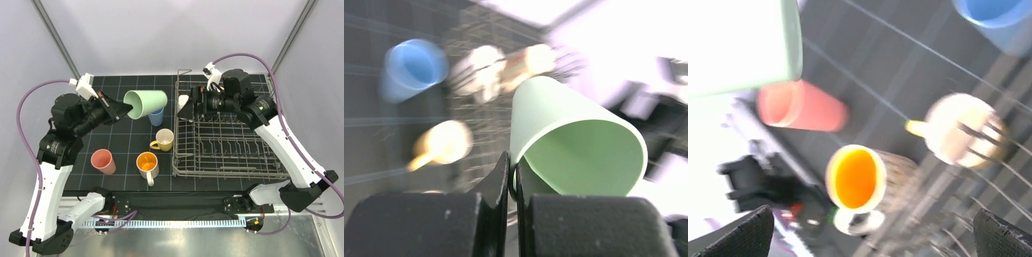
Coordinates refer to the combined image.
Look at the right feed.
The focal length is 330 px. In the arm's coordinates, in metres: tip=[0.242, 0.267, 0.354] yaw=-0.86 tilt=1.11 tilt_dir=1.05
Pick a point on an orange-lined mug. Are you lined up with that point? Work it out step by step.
Orange-lined mug: pixel (856, 177)
Going straight down, the gripper lands at: (1021, 216)
Error right in the picture ≈ -0.207 m
Error up in the picture ≈ 0.057 m
Picture right, in the arm's axes = (cos(yaw), sin(yaw)) = (cos(-0.86), sin(-0.86)) = (0.652, -0.758)
Picture up, in the arm's axes = (-sin(yaw), cos(yaw)) = (0.758, 0.652)
Move = error right × picture right + error up × picture up = -0.207 × (0.652, -0.758) + 0.057 × (0.758, 0.652) = (-0.092, 0.194) m
New position = tip + move = (0.242, 0.267) + (-0.092, 0.194) = (0.150, 0.461) m
Distance to move = √((-0.092)² + 0.194²) = 0.215 m
Lined up (within 0.02 m)? 0.215 ≥ 0.02, so no
